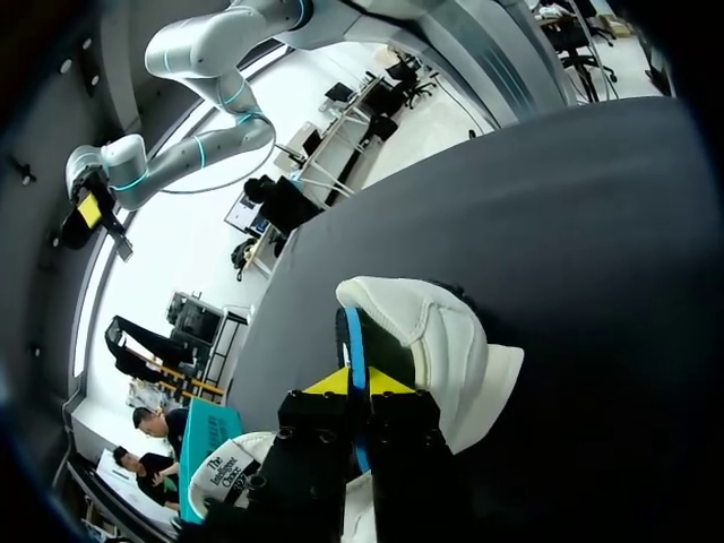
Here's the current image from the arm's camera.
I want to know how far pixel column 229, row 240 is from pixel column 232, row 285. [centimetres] 56.6
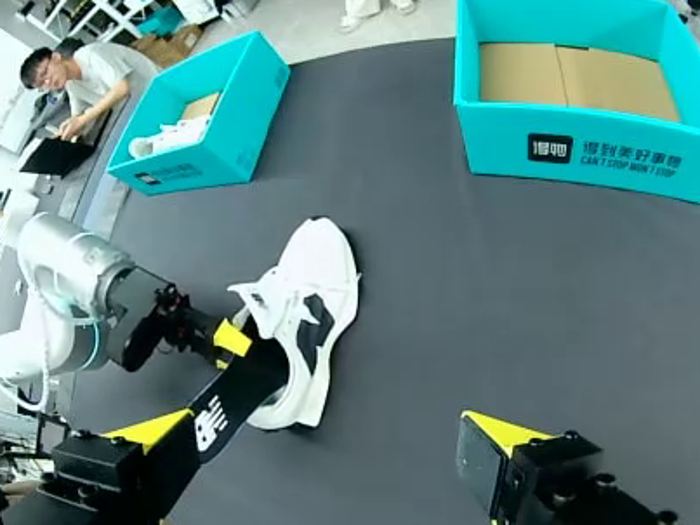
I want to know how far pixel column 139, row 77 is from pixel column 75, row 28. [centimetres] 328.0
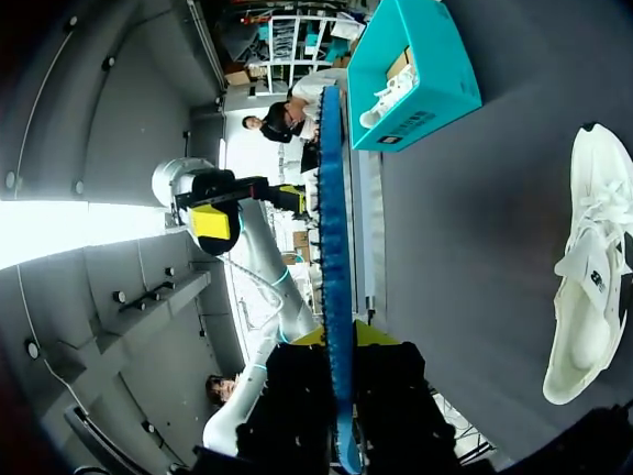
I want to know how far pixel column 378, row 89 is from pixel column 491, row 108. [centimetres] 44.2
